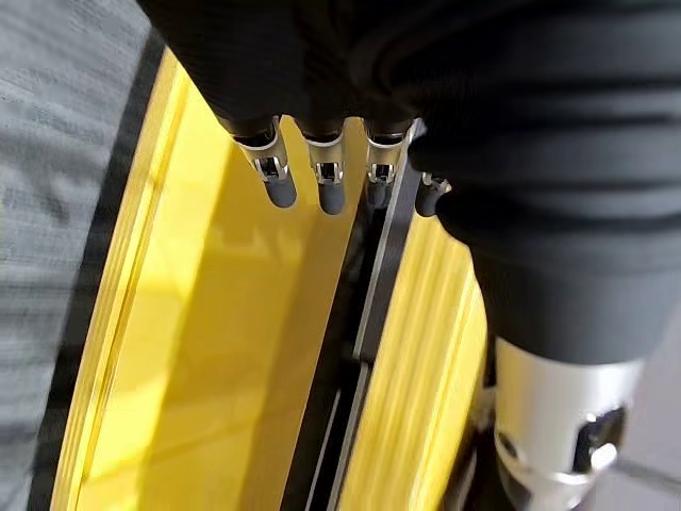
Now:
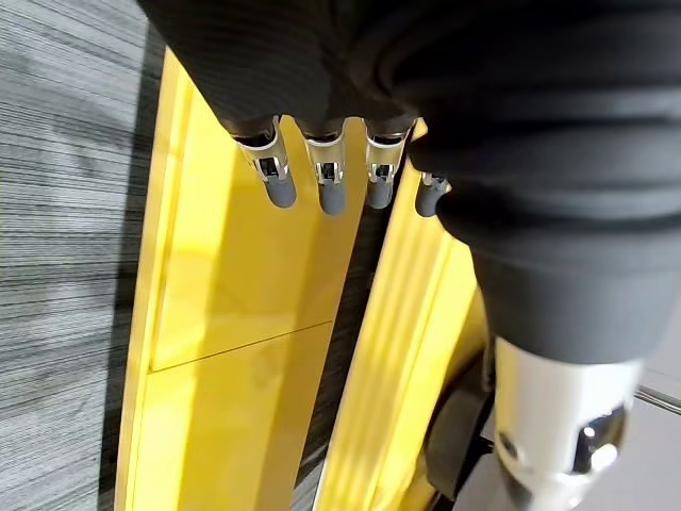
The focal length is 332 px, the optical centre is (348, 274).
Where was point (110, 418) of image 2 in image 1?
out of view
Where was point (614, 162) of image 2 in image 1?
on the gripper
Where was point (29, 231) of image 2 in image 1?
out of view
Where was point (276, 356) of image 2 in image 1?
[239, 450]
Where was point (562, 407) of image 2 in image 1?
on the gripper
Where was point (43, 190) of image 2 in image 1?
out of view
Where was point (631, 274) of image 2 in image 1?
on the gripper
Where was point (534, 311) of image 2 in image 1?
on the gripper
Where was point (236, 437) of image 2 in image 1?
out of view
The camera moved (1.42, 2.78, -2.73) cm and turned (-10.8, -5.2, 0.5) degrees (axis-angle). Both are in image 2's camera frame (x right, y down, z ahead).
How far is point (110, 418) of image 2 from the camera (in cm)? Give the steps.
Match in image 1: out of view, so can't triangulate
Depth ≈ 58.9 cm
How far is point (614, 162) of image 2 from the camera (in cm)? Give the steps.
Match in image 1: it moves with the camera, so can't triangulate
Depth ≈ 4.4 cm
